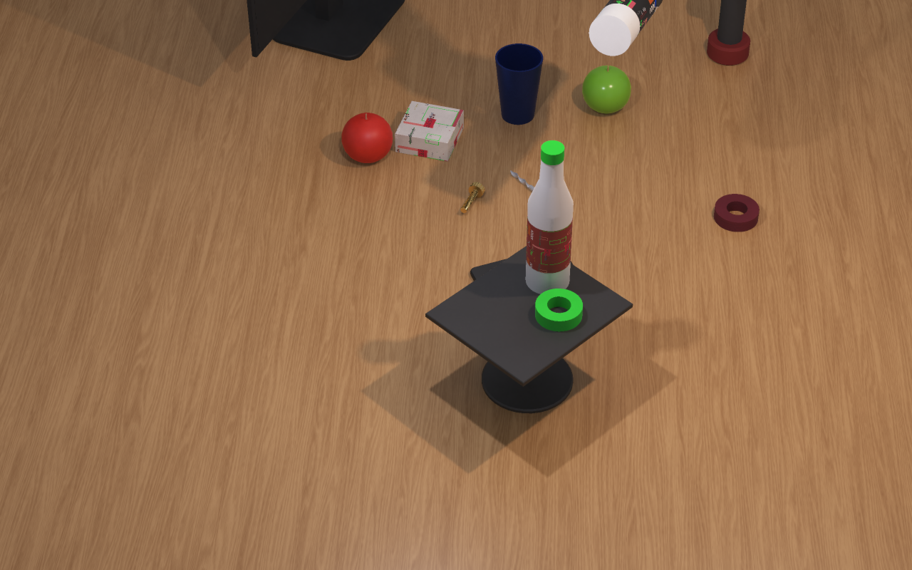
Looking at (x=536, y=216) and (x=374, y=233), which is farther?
(x=374, y=233)

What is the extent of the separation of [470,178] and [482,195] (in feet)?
0.179

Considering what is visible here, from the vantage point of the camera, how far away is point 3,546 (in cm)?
237.2

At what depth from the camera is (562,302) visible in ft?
8.147

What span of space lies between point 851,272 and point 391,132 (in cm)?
74.4

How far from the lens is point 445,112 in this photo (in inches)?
116.90

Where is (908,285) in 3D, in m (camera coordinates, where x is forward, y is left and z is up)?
(2.724, -0.666, -0.001)

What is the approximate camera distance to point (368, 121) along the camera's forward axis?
289.5 centimetres

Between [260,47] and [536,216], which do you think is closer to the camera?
[536,216]

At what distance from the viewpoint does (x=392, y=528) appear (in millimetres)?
2391

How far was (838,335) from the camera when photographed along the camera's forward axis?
8.684ft

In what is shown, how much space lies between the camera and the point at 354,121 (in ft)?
9.516

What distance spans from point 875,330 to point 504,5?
970 millimetres

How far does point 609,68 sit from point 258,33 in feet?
1.858

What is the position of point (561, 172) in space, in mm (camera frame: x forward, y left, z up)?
(2387, -135, 146)

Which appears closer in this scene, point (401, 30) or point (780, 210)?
point (780, 210)

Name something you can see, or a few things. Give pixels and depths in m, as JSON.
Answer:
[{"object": "cup", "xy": [518, 81], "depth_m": 2.937}, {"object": "bottle", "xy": [549, 224], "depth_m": 2.421}]

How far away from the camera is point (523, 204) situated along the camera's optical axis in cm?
286.1
